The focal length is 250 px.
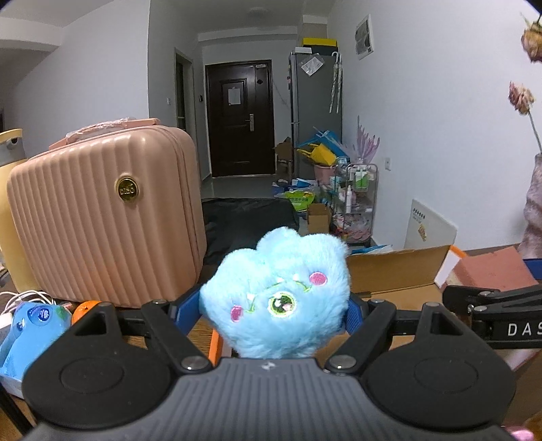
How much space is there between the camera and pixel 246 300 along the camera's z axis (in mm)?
120

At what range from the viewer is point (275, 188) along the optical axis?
3.050 m

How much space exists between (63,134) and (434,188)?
3510mm

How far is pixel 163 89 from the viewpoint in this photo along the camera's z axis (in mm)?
2390

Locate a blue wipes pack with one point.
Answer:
(30, 326)

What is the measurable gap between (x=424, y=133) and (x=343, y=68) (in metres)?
1.692

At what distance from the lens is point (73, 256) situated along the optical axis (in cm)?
26.5

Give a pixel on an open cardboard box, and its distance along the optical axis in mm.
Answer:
[390, 271], 325 mm

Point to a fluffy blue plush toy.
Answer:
[278, 292]

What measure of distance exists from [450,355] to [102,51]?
124.34 inches

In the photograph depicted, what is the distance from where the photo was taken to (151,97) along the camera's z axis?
2139 millimetres

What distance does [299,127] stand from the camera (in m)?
2.631

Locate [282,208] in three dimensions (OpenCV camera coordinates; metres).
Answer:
(0.056, -0.078, 1.077)

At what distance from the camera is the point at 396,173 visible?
57.88 inches

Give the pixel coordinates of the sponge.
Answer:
(491,271)

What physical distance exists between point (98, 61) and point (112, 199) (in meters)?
2.874

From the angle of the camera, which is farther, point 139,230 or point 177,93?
point 177,93

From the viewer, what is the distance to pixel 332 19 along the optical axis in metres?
2.270

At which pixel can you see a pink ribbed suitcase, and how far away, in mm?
(105,217), 246 mm

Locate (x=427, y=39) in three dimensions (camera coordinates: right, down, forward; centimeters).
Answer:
(79.5, -94.3, 82.1)

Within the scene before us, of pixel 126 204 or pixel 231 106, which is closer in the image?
pixel 126 204

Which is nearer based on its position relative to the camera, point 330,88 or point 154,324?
point 154,324
